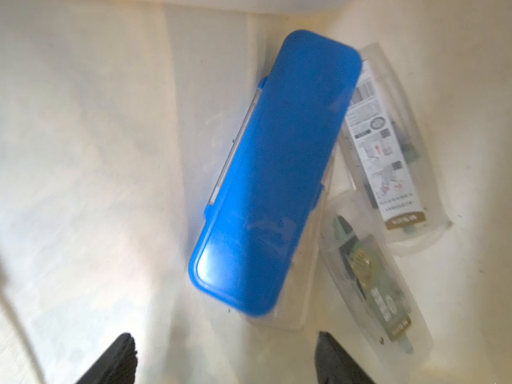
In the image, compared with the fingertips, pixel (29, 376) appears lower.
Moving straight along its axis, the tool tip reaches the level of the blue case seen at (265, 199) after 6.2 cm.
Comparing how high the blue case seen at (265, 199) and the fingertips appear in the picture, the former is higher.
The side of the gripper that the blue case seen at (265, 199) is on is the right.
